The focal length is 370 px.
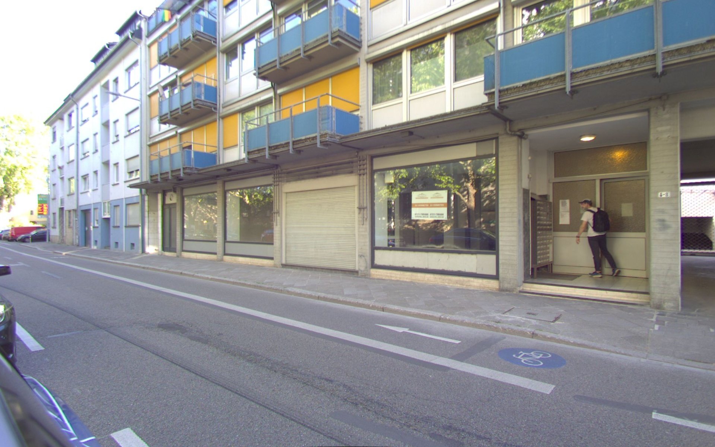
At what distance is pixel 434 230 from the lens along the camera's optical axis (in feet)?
66.6

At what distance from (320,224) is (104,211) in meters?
22.6

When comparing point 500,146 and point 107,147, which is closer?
point 500,146

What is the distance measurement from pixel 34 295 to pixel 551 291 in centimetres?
1170

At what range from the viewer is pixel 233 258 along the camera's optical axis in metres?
15.2

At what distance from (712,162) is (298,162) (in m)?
11.4

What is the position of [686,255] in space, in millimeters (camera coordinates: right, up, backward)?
(5423, -526, -6030)

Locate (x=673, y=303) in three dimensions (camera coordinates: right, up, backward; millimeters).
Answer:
(5306, -1308, -6130)

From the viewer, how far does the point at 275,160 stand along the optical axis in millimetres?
12058

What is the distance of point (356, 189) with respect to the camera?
10.8 m

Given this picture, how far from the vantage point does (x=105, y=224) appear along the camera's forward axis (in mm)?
27416

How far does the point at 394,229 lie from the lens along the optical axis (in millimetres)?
11926

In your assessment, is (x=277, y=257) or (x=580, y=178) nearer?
(x=580, y=178)

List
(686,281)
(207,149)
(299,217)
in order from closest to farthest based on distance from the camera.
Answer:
(686,281) < (299,217) < (207,149)

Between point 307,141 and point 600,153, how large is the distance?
287 inches

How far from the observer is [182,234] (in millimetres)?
18360

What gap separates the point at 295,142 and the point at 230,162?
20.0 ft

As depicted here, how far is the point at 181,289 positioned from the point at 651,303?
10237mm

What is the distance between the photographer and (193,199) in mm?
18867

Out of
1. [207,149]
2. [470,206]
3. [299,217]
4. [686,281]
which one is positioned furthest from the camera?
[470,206]

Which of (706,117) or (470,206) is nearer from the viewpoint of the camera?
(706,117)

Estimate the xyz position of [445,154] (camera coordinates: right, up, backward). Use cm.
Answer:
(225, 160, -896)

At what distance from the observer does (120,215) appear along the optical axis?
79.1 ft
